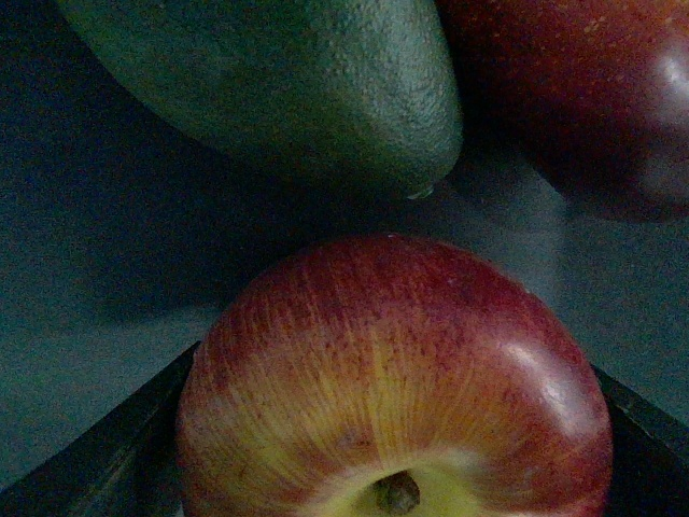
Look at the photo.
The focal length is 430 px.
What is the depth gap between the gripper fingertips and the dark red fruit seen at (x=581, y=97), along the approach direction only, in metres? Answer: 0.005 metres.
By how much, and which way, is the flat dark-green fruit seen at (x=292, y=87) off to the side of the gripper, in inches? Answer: 0.6 inches to the left.
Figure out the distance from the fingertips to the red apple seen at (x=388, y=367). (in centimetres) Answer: 4.0 centimetres.
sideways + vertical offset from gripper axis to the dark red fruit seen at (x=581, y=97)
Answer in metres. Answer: 0.035 metres to the right and 0.057 metres up.
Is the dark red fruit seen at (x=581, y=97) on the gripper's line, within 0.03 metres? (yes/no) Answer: No.
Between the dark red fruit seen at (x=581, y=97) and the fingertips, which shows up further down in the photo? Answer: The fingertips.
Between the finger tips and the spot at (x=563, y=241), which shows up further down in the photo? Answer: The finger tips.
